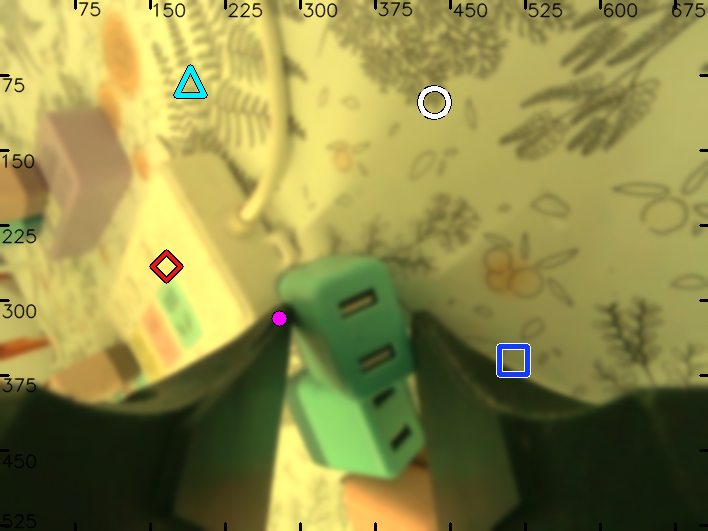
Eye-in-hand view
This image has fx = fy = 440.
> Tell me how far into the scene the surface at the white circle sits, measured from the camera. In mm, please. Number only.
121
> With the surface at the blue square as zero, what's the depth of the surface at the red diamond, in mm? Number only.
70
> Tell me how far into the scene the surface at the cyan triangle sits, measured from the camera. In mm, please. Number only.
192
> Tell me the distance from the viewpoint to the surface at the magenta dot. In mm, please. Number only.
132
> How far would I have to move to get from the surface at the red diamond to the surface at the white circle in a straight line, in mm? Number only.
144
